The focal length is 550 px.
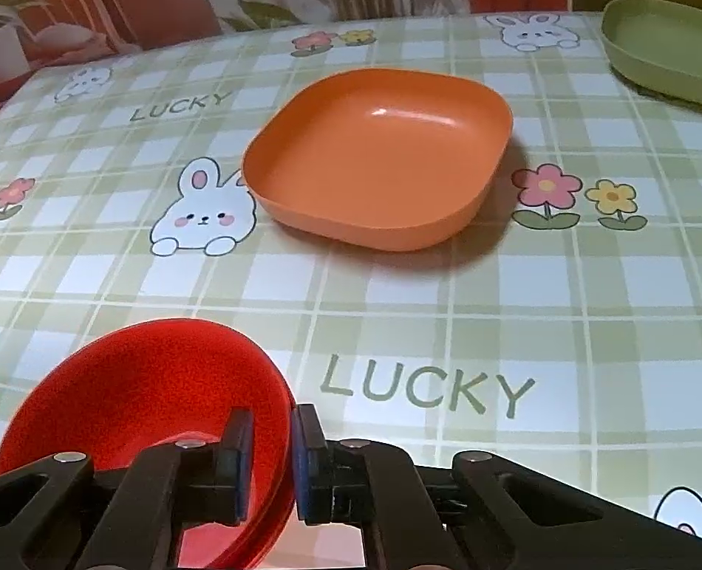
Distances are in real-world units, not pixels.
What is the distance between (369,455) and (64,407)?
13.6 cm

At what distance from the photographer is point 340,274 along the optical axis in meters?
0.286

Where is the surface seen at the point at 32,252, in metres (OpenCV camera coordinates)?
(-0.220, -0.023, 0.337)

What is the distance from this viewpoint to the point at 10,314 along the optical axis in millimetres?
305

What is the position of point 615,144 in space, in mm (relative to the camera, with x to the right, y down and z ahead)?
(174, -90, 320)

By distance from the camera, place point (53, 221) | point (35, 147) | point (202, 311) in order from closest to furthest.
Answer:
1. point (202, 311)
2. point (53, 221)
3. point (35, 147)

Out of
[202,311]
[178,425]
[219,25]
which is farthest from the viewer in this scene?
[219,25]

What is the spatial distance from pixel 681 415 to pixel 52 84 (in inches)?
26.29

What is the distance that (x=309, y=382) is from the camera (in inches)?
9.73

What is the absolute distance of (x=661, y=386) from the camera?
21.5cm

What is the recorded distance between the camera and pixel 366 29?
1.573 ft

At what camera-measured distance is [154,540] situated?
0.199 feet

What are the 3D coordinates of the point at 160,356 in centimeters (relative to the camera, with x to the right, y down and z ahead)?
(-6.7, 2.6, 18.6)

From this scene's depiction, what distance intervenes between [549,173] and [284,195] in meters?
0.162

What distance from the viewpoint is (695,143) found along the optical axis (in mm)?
310

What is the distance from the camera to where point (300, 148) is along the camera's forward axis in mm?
352

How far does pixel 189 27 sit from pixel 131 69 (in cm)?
11.5

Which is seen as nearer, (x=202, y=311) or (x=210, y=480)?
(x=210, y=480)

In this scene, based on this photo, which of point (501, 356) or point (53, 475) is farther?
point (501, 356)

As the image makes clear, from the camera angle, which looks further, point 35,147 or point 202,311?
point 35,147

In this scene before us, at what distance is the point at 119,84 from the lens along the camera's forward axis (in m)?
0.496

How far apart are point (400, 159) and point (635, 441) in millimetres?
215

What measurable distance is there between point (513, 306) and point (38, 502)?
23.0cm
